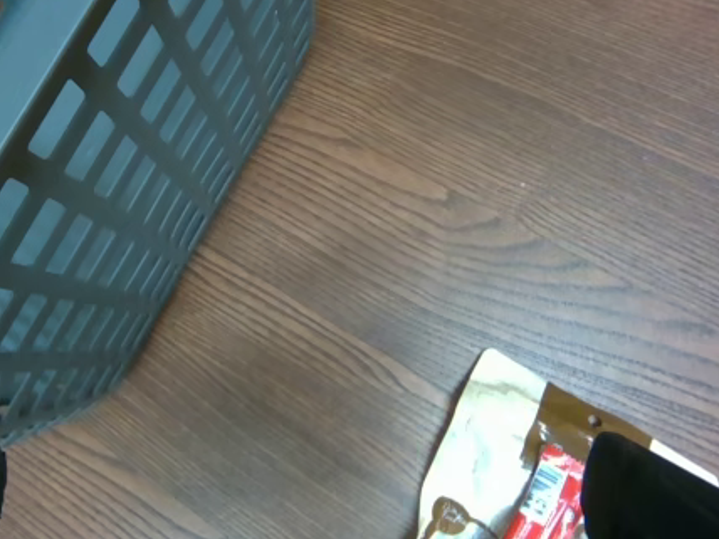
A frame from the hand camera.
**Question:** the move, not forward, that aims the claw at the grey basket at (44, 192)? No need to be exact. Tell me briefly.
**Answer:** Correction is 80 mm to the left and 15 mm up.

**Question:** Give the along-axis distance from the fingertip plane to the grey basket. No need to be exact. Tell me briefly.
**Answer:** Something like 106 mm.

